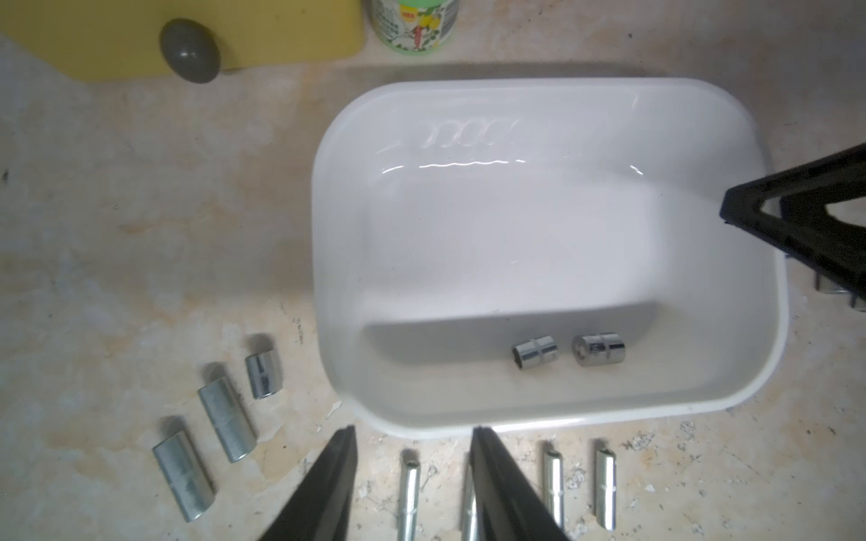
Q: After going 12 inches forward, am I still short of the green-lidded canister at pixel column 413, row 25?
a: Yes
b: No
A: b
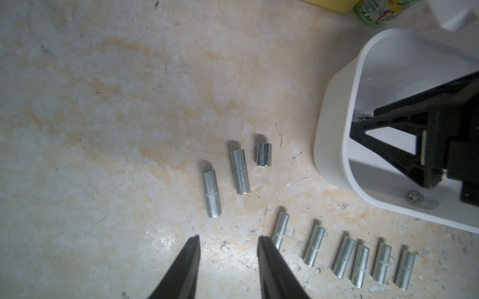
Q: After going 20 inches forward, am I still short of the green-lidded canister at pixel column 376, row 11?
a: Yes
b: No
A: b
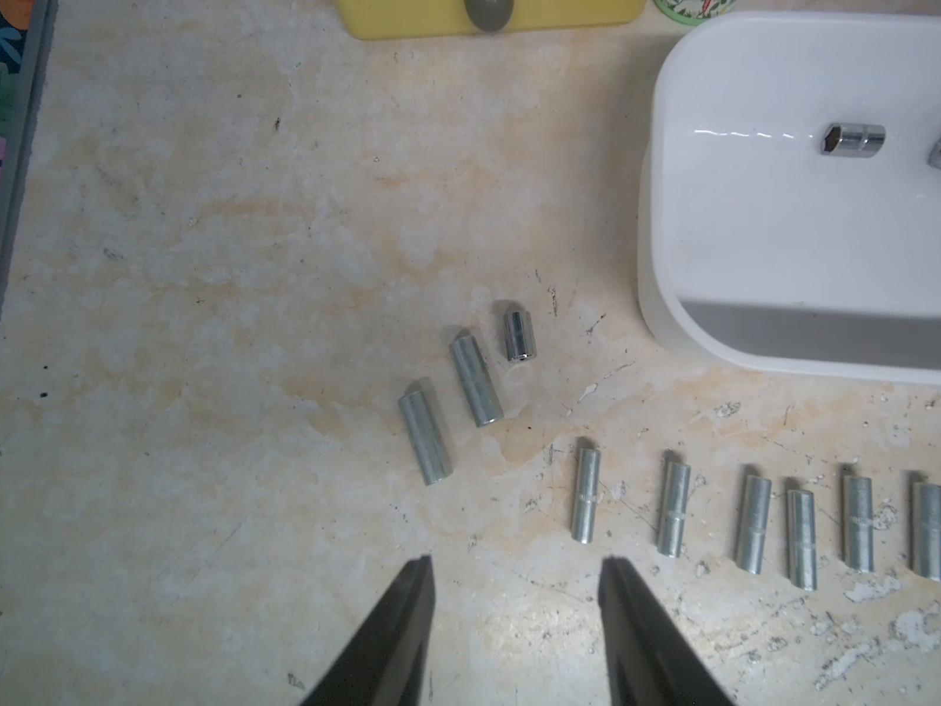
Q: After going 15 inches forward, am I still short of the small metal socket at pixel column 849, row 138?
a: Yes
b: No
A: b
